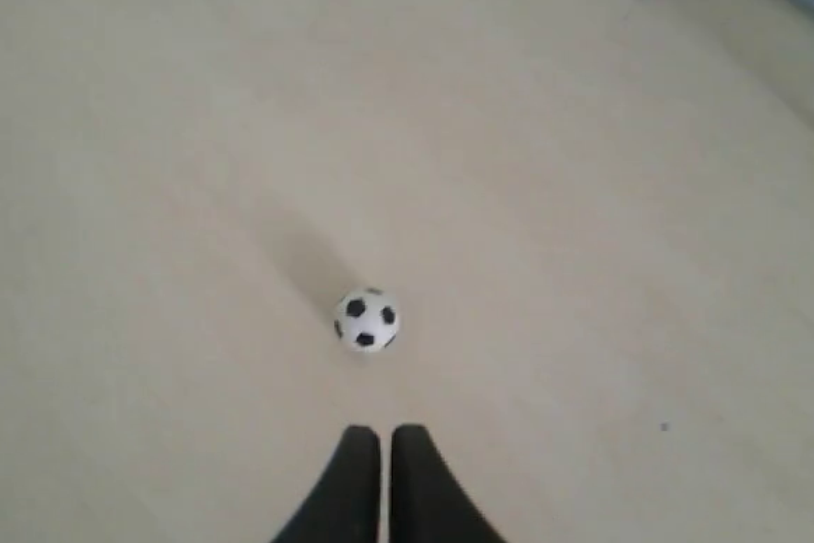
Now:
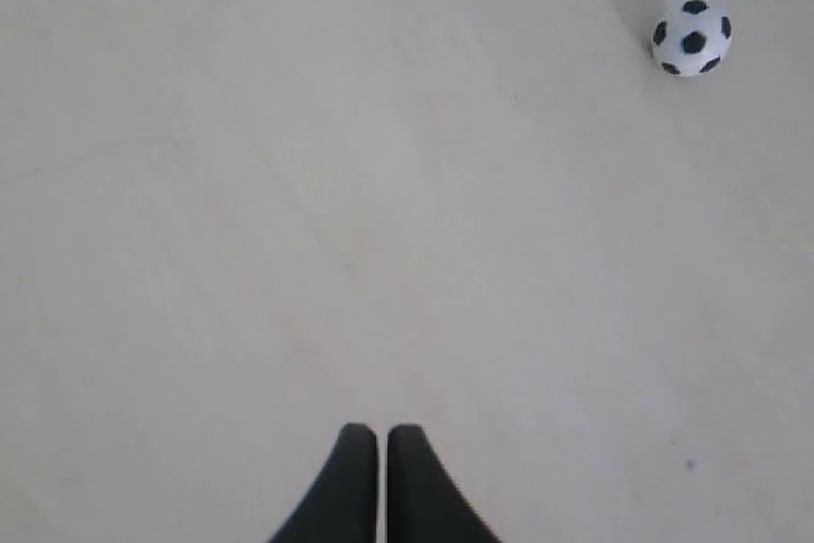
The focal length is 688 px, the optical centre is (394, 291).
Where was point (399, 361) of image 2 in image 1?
[392, 377]
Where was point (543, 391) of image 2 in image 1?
[516, 382]
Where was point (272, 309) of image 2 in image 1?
[294, 356]
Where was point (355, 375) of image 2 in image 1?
[360, 391]
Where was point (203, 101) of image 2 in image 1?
[236, 233]
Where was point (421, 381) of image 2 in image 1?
[412, 388]
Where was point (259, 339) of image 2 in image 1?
[287, 377]
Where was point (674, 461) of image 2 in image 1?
[651, 422]
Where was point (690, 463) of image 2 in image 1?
[664, 426]
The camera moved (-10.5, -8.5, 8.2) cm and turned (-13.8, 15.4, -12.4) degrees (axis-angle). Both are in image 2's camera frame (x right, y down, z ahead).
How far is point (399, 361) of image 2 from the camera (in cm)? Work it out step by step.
Match in image 1: (392, 377)
Lens distortion: small
Corrected for the turn = (392, 377) rotated by (13.8, -15.4, 12.4) degrees = (202, 188)
Disparity in x = 202 - 399 = -197 px
Pixels from centre = 202 - 394 = -192 px
Depth = (focal length * move right - pixels from centre * move ahead) / disparity = (688 * (-10.5) - (-192) * 8.2) / (-197) = (-7224 - (-1574.4)) / (-197) = -5649.6 / (-197) = 28.7 cm
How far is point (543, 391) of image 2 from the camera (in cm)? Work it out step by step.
Match in image 1: (516, 382)
Lens distortion: small
Corrected for the turn = (516, 382) rotated by (13.8, -15.4, 12.4) degrees = (326, 219)
Disparity in x = 326 - 543 = -217 px
Pixels from centre = 326 - 394 = -68 px
Depth = (focal length * move right - pixels from centre * move ahead) / disparity = (688 * (-10.5) - (-68) * 8.2) / (-217) = (-7224 - (-557.6)) / (-217) = -6666.4 / (-217) = 30.7 cm
